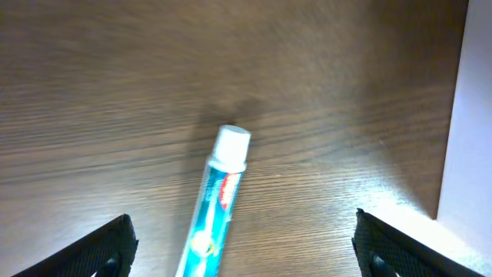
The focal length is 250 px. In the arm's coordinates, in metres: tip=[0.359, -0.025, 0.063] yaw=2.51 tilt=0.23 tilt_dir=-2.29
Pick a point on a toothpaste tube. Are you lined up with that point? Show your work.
Toothpaste tube: at (226, 165)
Going straight down, the gripper lands at: (243, 171)
Gap right in the image ≈ -0.010 m
Gap up in the image ≈ 0.007 m
Image right, in the arm's axes = (cos(yaw), sin(yaw)) = (cos(2.51), sin(2.51)) = (-0.807, 0.590)
Image up, in the arm's axes = (-sin(yaw), cos(yaw)) = (-0.590, -0.807)
Move = gap right × image right + gap up × image up = -0.010 × (-0.807, 0.590) + 0.007 × (-0.590, -0.807) = (0.004, -0.012) m
Goal = tip + move = (0.359, -0.025) + (0.004, -0.012) = (0.363, -0.037) m
Distance to move = √(0.004² + (-0.012)²) = 0.013 m
Lined up (within 0.02 m)? 0.013 < 0.02, so yes
